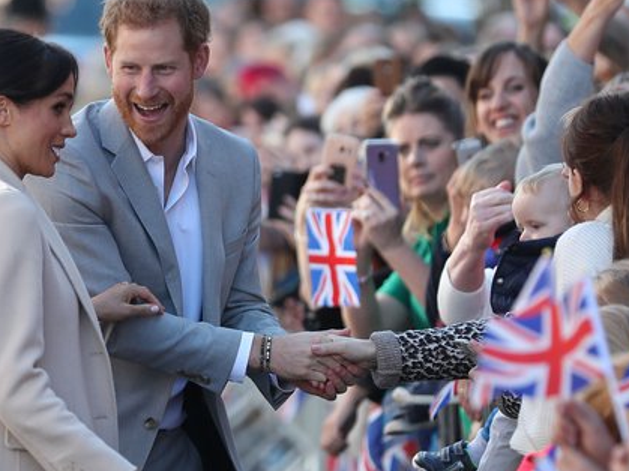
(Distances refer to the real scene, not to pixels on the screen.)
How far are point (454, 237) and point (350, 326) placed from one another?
29.1 inches

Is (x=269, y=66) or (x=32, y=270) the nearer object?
(x=32, y=270)

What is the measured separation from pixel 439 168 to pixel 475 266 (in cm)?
374

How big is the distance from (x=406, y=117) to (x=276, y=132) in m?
8.89

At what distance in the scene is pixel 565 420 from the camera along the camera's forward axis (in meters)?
7.75

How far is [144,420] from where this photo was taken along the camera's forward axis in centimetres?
1176

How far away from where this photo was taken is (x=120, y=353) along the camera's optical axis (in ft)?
38.4

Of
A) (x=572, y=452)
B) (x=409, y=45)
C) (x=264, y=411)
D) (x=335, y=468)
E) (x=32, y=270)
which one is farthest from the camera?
(x=409, y=45)

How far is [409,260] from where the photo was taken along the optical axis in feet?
48.9

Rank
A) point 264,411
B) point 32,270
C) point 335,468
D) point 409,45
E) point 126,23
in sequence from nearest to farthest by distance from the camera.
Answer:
point 32,270
point 126,23
point 335,468
point 264,411
point 409,45

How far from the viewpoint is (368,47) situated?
27.9m

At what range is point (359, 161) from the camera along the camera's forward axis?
16158mm

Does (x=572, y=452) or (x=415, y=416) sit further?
(x=415, y=416)

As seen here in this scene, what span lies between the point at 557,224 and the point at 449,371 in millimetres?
526

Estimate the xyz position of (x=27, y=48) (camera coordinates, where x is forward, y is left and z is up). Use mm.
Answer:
(10797, 743, 484)

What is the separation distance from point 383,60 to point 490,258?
7.48 meters

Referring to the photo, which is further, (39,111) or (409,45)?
(409,45)

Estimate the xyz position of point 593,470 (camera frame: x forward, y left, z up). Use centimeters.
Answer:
(763, -51, -43)

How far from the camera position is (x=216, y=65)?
130ft

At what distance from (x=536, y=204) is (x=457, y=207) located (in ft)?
8.03

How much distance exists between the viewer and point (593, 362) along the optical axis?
7.76 metres

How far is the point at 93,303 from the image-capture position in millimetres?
11441

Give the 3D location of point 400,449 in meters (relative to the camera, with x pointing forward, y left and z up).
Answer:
(16.02, -0.33, -0.82)
